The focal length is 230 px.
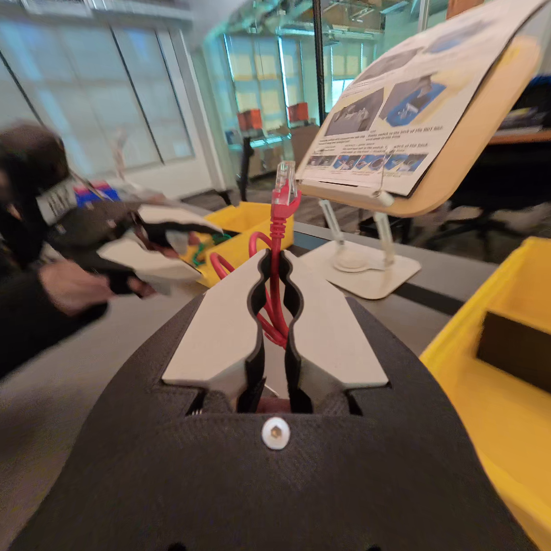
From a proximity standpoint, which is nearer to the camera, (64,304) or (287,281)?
(287,281)

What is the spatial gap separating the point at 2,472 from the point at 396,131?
66.8cm

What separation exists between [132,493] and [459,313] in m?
0.27

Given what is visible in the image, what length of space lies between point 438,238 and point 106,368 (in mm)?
2126

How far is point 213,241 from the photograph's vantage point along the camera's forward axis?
21.69 inches

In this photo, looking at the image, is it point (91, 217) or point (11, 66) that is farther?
point (11, 66)

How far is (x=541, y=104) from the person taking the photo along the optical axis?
1.40 metres

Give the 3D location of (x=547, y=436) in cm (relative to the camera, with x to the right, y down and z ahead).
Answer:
(24.9, 14.7, 21.2)

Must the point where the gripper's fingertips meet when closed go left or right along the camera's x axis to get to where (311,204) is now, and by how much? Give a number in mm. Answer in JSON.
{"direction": "right", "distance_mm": 520}

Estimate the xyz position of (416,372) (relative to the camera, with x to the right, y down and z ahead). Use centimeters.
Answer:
(4.0, 2.8, 6.6)

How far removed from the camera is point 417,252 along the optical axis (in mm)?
513

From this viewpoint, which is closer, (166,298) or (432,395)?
(432,395)

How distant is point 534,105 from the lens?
141.4 centimetres

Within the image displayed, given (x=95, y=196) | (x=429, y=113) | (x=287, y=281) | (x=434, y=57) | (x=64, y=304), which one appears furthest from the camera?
(x=95, y=196)

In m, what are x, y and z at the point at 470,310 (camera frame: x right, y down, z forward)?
(0.191, 0.034, 0.226)

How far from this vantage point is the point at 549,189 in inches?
51.28

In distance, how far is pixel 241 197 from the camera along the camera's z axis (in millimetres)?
1593

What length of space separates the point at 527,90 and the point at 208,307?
2.36m

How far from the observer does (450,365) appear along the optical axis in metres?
0.24

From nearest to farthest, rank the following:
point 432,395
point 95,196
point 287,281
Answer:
1. point 432,395
2. point 287,281
3. point 95,196

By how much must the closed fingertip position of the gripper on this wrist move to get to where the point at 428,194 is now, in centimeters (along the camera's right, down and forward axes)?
(19.2, -8.7, 13.9)

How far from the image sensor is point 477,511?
0.132 feet

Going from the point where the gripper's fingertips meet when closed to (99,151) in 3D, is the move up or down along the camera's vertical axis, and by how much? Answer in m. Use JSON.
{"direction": "up", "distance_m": 2.192}

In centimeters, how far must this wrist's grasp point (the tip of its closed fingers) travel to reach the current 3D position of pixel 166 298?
43.4

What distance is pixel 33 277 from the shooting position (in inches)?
10.11

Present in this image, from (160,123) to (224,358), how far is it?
5843 mm

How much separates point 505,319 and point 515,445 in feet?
0.37
